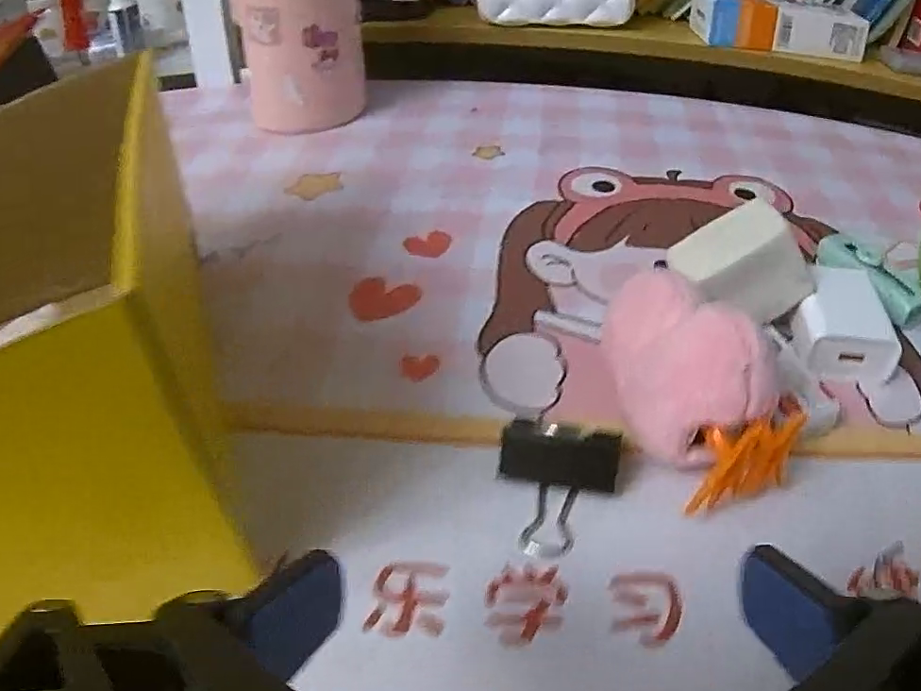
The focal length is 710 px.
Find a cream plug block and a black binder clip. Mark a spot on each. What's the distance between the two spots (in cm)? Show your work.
Cream plug block: pixel (743, 256), depth ~ 27.8 cm
Black binder clip: pixel (559, 459), depth ~ 24.4 cm
Gap across the image ~ 11.0 cm
Depth gap = 27.8 - 24.4 = 3.4 cm
Distance = sqrt(gap across the image**2 + depth gap**2) = sqrt(11.0**2 + 3.4**2) = 11.5 cm
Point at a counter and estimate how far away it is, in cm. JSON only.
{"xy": [450, 190], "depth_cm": 40.0}
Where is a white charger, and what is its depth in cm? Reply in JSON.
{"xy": [846, 331], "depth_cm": 28.2}
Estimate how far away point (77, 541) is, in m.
0.163
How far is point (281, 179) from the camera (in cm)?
40.8
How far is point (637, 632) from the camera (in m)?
0.212
